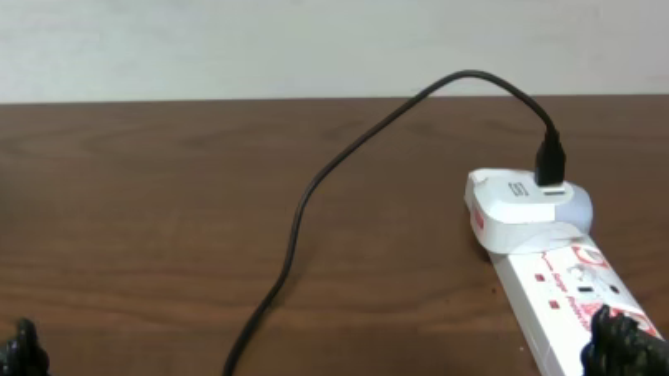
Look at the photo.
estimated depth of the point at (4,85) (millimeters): 595
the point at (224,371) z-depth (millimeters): 287
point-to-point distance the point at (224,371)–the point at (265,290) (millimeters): 67
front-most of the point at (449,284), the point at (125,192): point at (449,284)
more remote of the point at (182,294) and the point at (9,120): point at (9,120)
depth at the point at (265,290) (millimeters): 343
